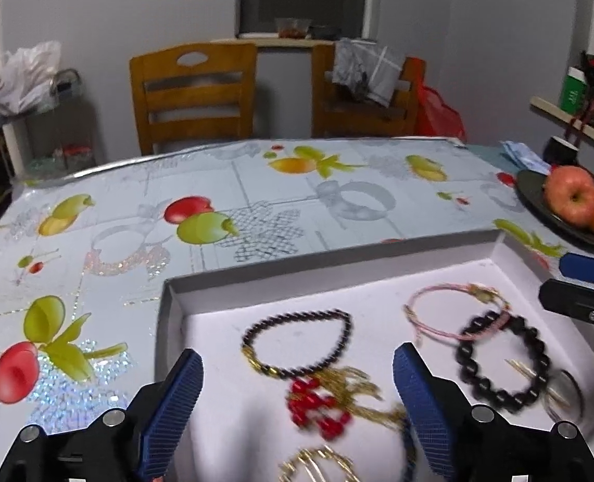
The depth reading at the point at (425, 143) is 0.536 m.
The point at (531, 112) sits 0.813 m from the camera.
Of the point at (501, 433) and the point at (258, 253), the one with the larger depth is the point at (258, 253).
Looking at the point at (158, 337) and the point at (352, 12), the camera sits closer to the point at (158, 337).
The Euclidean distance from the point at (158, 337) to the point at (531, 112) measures 1.202 m.
